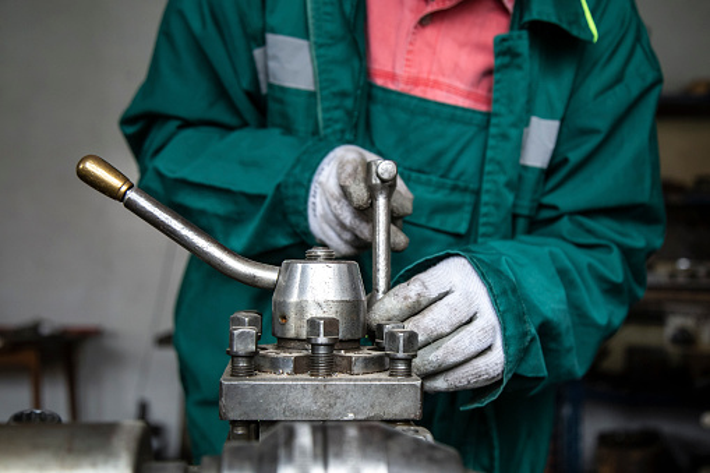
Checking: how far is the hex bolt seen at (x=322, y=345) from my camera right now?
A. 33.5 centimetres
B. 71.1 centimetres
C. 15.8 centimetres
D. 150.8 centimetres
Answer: B
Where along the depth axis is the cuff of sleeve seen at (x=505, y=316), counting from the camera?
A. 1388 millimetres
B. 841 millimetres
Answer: B
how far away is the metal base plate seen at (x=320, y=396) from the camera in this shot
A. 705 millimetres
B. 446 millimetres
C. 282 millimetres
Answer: A
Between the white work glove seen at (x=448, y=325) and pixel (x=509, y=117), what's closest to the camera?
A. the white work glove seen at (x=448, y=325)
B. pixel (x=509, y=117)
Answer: A
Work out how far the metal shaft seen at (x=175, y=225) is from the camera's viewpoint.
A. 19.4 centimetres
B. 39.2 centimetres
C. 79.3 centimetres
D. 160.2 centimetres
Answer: C
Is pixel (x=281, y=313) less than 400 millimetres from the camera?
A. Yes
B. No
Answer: B
